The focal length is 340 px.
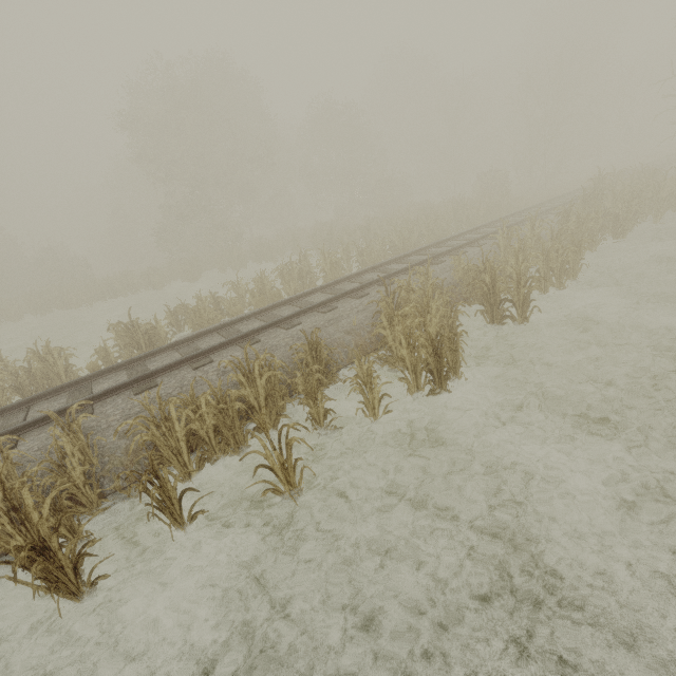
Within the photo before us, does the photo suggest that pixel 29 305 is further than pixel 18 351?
Yes

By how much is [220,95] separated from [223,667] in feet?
102

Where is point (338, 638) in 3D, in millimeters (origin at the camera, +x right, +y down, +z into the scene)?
(5, 2987, 3359)

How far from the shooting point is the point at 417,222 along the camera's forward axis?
18.5 m

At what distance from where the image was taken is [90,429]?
6285mm

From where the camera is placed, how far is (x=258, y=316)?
1031 cm

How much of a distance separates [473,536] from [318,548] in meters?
1.90

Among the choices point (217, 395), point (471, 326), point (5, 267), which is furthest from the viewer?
point (5, 267)

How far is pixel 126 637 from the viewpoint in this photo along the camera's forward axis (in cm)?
379

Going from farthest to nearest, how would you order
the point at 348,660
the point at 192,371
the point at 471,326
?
1. the point at 471,326
2. the point at 192,371
3. the point at 348,660

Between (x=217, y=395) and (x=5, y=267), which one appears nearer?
(x=217, y=395)

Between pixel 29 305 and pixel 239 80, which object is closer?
pixel 29 305

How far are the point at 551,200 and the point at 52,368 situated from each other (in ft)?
79.5

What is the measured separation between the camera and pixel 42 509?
3.93 metres

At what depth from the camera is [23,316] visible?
25703 mm

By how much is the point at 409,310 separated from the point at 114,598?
6.07 m

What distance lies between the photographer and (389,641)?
10.7 ft

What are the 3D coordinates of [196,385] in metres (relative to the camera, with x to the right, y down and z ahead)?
(-3.00, 1.00, 7.19)

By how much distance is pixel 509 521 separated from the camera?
13.4 ft

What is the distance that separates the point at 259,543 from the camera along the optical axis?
4523 mm

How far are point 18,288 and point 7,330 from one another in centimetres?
1560
